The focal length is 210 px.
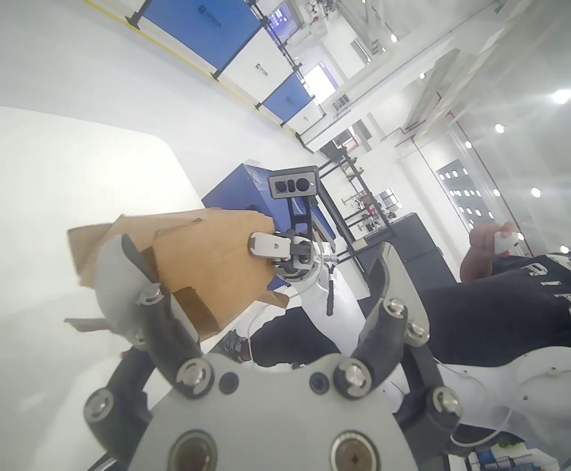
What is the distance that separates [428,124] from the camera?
19.983 ft

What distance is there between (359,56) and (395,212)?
161.30 inches

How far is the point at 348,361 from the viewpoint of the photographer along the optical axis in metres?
0.06

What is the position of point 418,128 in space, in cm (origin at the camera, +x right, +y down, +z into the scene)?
(433.8, -327.4, 633.2)

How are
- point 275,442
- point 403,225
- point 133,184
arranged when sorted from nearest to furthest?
point 275,442, point 133,184, point 403,225

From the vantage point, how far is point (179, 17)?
2418 mm

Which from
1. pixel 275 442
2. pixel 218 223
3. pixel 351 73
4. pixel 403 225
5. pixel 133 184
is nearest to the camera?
pixel 275 442

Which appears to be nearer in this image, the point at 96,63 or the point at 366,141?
the point at 96,63

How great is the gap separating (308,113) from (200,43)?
3.35 meters

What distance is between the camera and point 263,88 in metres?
4.13

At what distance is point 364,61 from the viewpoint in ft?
16.35

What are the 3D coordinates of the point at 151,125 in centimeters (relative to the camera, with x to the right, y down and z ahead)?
(-106.5, -92.8, 175.1)

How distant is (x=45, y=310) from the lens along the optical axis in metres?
0.28

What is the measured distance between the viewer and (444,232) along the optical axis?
18.817 feet

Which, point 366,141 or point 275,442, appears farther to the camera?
point 366,141

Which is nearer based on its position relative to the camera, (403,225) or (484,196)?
(403,225)

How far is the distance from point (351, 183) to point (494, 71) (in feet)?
12.19

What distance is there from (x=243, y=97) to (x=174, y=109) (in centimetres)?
244.3

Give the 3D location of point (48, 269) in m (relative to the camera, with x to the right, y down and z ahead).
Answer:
(-0.346, 0.051, 0.300)

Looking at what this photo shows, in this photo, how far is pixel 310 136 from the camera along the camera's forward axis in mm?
6082

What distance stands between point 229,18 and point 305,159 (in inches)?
142.78

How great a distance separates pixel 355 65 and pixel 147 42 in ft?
15.89

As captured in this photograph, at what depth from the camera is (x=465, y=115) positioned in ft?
17.24
